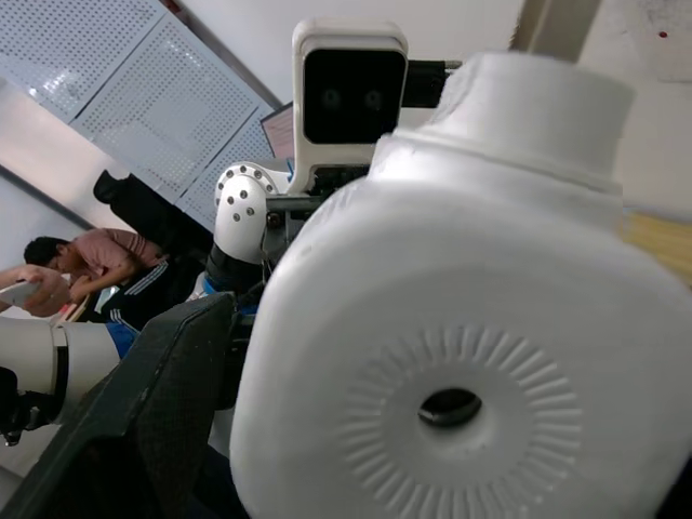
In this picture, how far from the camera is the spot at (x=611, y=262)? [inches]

~2.3 inches

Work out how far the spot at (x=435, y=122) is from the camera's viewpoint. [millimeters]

~71 millimeters

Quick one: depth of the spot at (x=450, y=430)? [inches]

~2.7 inches

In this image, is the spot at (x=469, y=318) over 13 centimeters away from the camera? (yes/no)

no

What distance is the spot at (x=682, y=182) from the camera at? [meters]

~0.368 meters

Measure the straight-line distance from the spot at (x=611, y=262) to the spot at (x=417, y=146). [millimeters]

~33 millimeters

